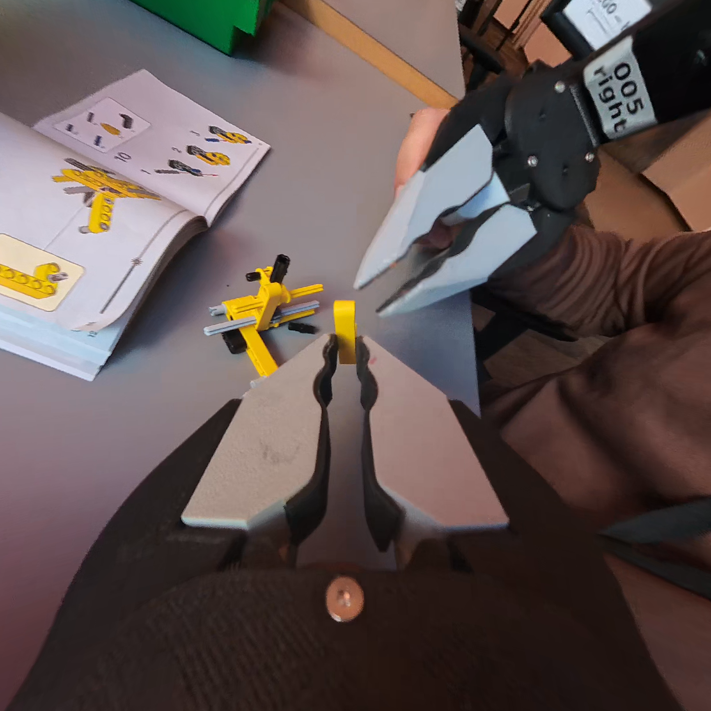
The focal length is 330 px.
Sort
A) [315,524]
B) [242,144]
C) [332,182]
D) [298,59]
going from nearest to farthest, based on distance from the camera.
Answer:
[315,524], [242,144], [332,182], [298,59]

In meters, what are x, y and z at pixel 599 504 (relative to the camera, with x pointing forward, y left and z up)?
(0.230, -0.170, -0.104)

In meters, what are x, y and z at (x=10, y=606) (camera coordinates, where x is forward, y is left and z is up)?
(0.102, 0.112, -0.082)

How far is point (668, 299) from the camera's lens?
11.97 inches

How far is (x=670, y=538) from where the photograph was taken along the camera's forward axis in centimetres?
19.2

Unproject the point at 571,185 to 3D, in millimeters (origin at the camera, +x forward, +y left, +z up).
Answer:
(191, -120, 94)

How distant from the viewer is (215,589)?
0.160ft

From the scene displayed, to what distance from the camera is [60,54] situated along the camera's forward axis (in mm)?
227

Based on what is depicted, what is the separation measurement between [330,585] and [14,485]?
0.452ft

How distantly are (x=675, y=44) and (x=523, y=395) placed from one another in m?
0.248

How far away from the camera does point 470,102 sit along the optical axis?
0.170m

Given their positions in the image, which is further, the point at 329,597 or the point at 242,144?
the point at 242,144

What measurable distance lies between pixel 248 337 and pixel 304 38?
0.455 meters

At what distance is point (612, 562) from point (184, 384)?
10.71 inches

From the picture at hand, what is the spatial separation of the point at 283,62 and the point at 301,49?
0.062 meters

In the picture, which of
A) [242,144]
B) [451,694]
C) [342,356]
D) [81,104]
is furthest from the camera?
[242,144]

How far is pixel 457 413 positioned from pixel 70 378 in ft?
0.523

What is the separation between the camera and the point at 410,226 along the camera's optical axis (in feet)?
0.542

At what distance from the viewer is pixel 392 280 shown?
0.902ft

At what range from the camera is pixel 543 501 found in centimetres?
6.8

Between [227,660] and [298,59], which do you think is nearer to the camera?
[227,660]

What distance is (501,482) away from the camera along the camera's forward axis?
0.234ft

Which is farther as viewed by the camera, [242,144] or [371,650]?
[242,144]
